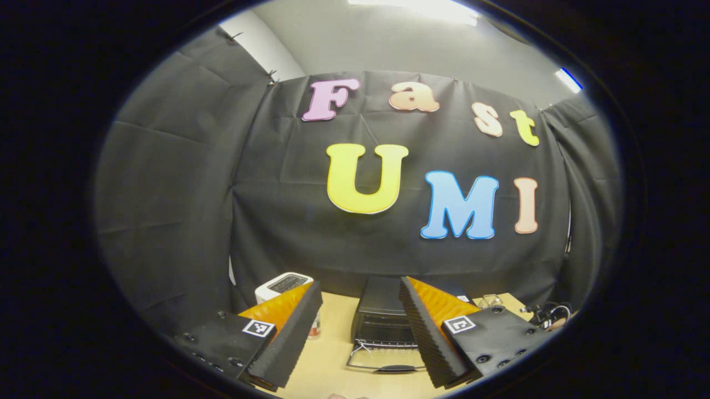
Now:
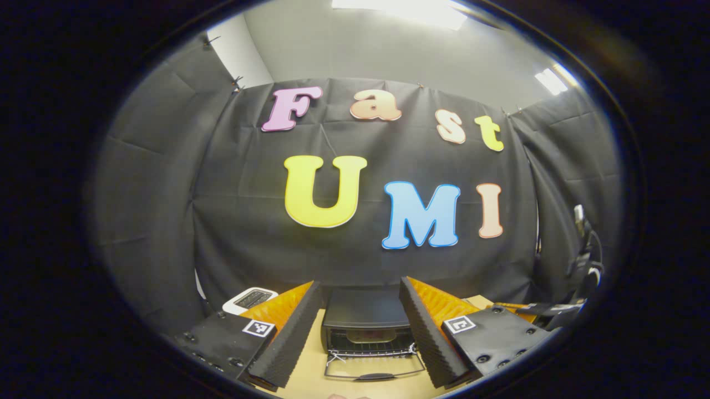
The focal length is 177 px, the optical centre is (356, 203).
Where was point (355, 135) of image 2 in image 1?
[395, 125]
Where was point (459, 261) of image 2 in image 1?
[494, 256]
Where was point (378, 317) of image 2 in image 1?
hidden
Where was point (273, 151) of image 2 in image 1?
[314, 140]
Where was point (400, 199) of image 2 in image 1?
[441, 189]
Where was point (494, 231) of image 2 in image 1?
[529, 227]
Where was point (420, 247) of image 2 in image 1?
[458, 238]
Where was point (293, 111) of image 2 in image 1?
[332, 101]
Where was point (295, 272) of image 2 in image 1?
[332, 258]
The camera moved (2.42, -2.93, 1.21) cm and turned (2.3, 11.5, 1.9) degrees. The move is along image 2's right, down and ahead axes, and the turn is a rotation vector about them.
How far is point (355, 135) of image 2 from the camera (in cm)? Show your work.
In image 1: (395, 125)
Lens distortion: too large to triangulate
Estimated depth: about 74.7 cm
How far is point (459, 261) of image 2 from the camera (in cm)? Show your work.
In image 1: (494, 256)
Lens distortion: too large to triangulate
Estimated depth: about 68.1 cm
